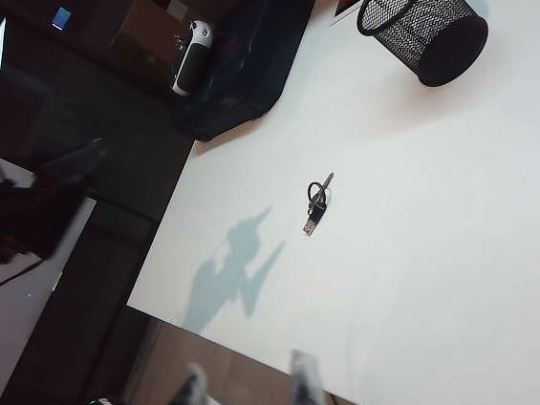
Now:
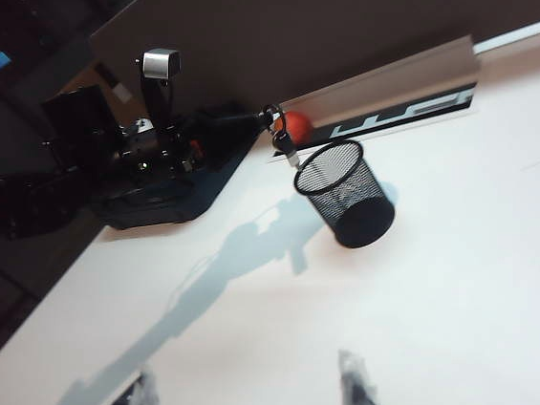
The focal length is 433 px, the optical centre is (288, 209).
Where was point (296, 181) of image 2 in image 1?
[360, 22]
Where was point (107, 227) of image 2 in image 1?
[196, 142]
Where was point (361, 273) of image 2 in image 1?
[455, 109]
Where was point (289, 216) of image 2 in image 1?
[364, 75]
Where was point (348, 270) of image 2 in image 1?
[439, 111]
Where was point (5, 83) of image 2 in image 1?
[73, 37]
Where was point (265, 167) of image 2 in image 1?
[329, 30]
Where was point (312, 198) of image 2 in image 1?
[380, 37]
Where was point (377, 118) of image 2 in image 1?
out of view
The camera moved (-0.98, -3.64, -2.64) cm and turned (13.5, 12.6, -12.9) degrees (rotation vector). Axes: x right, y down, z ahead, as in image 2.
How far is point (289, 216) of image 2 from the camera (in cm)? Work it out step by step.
Same point in image 1: (364, 75)
Lens distortion: small
Without the rotation = (364, 75) rotated by (-13.5, -12.6, 12.9) degrees = (282, 191)
Parallax in y = 191 - 216 = -25 px
Pixels from centre = 191 - 209 = -18 px
Depth = (focal length * move down - pixels from centre * move ahead) / parallax = (433 * (-3.64) - (-18) * (-2.64)) / (-25) = (-1576.12 - 47.52) / (-25) = -1623.64 / (-25) = 64.9 cm
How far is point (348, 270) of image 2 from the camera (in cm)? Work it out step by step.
Same point in image 1: (439, 111)
Lens distortion: small
Without the rotation = (439, 111) rotated by (-13.5, -12.6, 12.9) degrees = (343, 240)
Parallax in y = 240 - 270 = -30 px
Pixels from centre = 240 - 209 = 31 px
Depth = (focal length * move down - pixels from centre * move ahead) / parallax = (433 * (-3.64) - 31 * (-2.64)) / (-30) = (-1576.12 - (-81.84)) / (-30) = -1494.28 / (-30) = 49.8 cm
